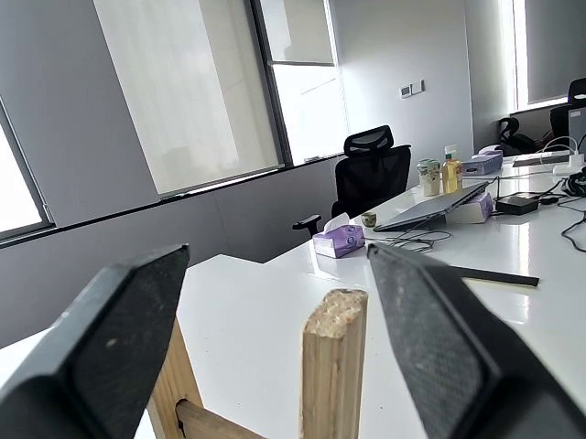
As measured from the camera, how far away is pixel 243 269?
84.5cm

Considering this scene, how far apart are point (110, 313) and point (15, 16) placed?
176.1cm

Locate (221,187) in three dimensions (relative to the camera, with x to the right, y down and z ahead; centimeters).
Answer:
(-38.3, -28.6, 166.1)

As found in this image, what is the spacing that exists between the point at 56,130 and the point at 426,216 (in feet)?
4.950

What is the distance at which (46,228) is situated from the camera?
1268mm

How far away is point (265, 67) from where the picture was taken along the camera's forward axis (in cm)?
198.8

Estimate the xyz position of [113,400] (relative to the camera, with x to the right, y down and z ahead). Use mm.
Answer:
(-38, 37, 62)

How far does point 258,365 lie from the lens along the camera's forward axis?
42.9 cm

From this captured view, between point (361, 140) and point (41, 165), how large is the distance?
1660mm

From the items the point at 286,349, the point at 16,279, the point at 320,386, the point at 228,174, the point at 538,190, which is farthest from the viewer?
the point at 228,174

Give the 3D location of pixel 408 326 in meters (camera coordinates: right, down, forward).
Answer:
(0.033, 0.025, 0.075)

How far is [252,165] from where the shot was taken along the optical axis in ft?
6.450

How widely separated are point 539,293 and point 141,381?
582 mm

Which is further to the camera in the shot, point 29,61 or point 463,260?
point 29,61

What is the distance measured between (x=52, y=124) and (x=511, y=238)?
1699 mm

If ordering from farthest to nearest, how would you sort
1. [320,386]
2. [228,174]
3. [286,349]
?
[228,174] → [286,349] → [320,386]

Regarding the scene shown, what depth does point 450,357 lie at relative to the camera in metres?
0.059

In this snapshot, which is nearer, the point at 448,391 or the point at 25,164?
the point at 448,391

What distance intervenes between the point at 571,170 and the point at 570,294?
0.854 metres

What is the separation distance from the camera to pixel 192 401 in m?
0.164

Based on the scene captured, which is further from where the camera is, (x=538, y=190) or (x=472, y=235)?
(x=538, y=190)

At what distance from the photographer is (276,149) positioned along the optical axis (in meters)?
2.090

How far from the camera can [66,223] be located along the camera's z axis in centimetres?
124.5
